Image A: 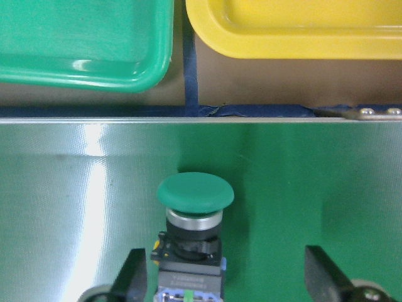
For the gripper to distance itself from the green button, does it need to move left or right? right
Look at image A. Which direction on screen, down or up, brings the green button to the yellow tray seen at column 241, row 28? up
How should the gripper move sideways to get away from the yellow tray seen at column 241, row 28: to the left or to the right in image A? left
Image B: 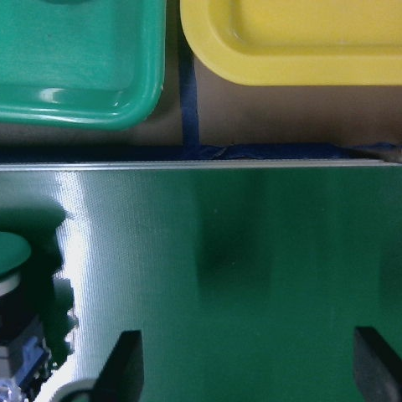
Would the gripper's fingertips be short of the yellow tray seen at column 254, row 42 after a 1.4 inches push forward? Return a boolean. true
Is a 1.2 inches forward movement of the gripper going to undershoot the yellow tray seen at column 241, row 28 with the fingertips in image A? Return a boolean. true
